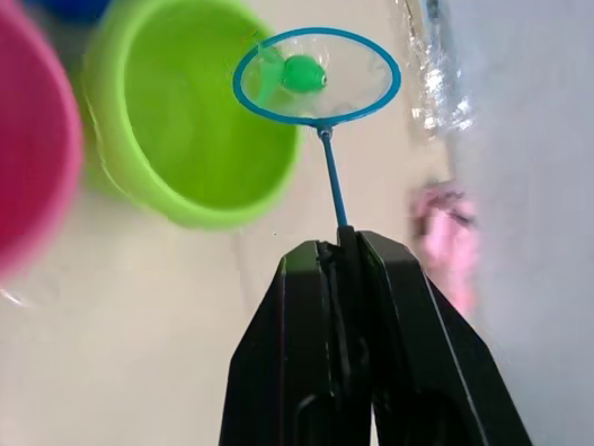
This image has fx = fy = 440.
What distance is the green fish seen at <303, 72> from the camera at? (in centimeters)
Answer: 19.2 centimeters
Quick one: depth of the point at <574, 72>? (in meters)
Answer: 0.501 meters
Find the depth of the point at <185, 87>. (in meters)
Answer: 0.273 meters
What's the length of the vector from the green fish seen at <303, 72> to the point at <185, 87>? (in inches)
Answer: 4.3 inches
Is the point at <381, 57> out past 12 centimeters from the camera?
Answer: Yes
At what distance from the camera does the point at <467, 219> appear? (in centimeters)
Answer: 59.1 centimeters
